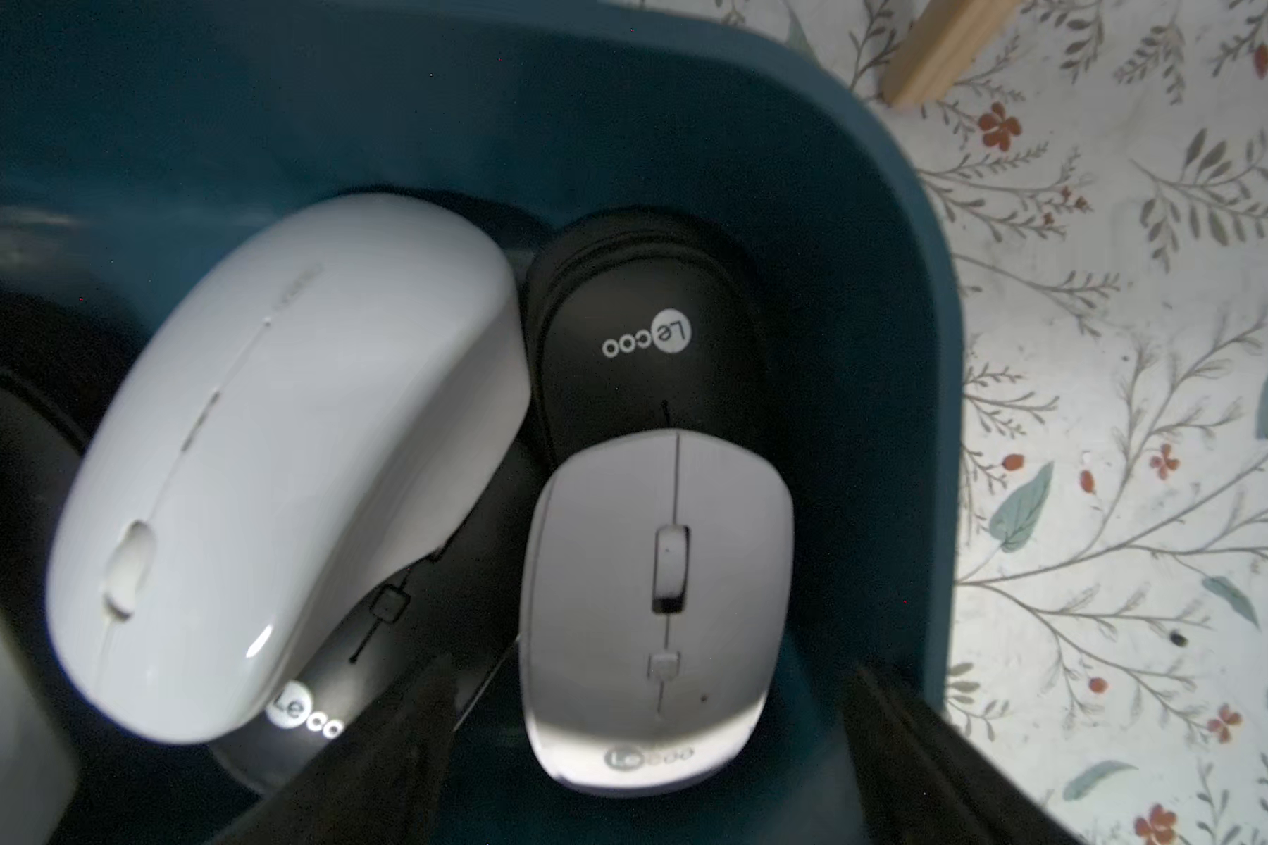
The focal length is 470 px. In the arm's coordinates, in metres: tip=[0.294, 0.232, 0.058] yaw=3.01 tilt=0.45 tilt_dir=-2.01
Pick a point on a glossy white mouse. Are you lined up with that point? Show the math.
Glossy white mouse: at (277, 453)
Where the gripper would land: (658, 683)
Offset right in the picture ≈ -0.065 m
Offset up in the picture ≈ 0.045 m
Picture right, in the arm's axes = (cos(yaw), sin(yaw)) = (cos(3.01), sin(3.01)) = (-0.991, 0.131)
Picture up, in the arm's axes = (-sin(yaw), cos(yaw)) = (-0.131, -0.991)
Move = offset right × picture right + offset up × picture up = -0.065 × (-0.991, 0.131) + 0.045 × (-0.131, -0.991) = (0.059, -0.053) m
New position = tip + move = (0.294, 0.232) + (0.059, -0.053) = (0.353, 0.179) m
Length of the move = √(0.059² + (-0.053)²) = 0.079 m
Lined up (within 0.02 m)? 0.079 ≥ 0.02, so no
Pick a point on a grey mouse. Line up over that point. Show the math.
Grey mouse: at (659, 585)
Where the gripper would land: (658, 683)
Offset right in the picture ≈ -0.001 m
Offset up in the picture ≈ 0.019 m
Picture right, in the arm's axes = (cos(yaw), sin(yaw)) = (cos(3.01), sin(3.01)) = (-0.991, 0.131)
Picture up, in the arm's axes = (-sin(yaw), cos(yaw)) = (-0.131, -0.991)
Move = offset right × picture right + offset up × picture up = -0.001 × (-0.991, 0.131) + 0.019 × (-0.131, -0.991) = (-0.001, -0.019) m
New position = tip + move = (0.294, 0.232) + (-0.001, -0.019) = (0.293, 0.213) m
Length of the move = √((-0.001)² + (-0.019)²) = 0.019 m
Lined up before the move (within 0.02 m)? 0.019 < 0.02, so yes
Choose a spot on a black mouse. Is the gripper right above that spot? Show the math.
Black mouse: at (410, 637)
Where the gripper would land: (658, 683)
Offset right in the picture ≈ -0.053 m
Offset up in the picture ≈ 0.004 m
Picture right, in the arm's axes = (cos(yaw), sin(yaw)) = (cos(3.01), sin(3.01)) = (-0.991, 0.131)
Picture up, in the arm's axes = (-sin(yaw), cos(yaw)) = (-0.131, -0.991)
Move = offset right × picture right + offset up × picture up = -0.053 × (-0.991, 0.131) + 0.004 × (-0.131, -0.991) = (0.052, -0.011) m
New position = tip + move = (0.294, 0.232) + (0.052, -0.011) = (0.346, 0.221) m
Length of the move = √(0.052² + (-0.011)²) = 0.053 m
Lined up (within 0.02 m)? 0.053 ≥ 0.02, so no
